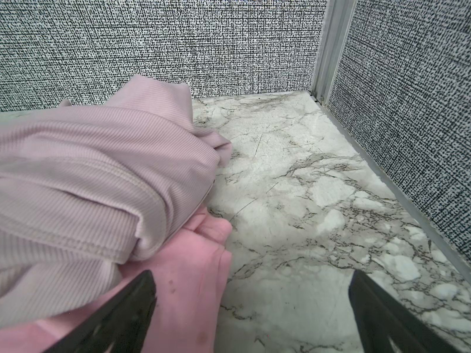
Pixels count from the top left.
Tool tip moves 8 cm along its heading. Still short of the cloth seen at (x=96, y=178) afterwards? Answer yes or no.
no
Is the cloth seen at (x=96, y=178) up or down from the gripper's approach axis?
up
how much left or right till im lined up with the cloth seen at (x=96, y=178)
left by 9.1 cm
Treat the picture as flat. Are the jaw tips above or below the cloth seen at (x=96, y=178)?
below
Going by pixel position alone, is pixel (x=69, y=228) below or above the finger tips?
above
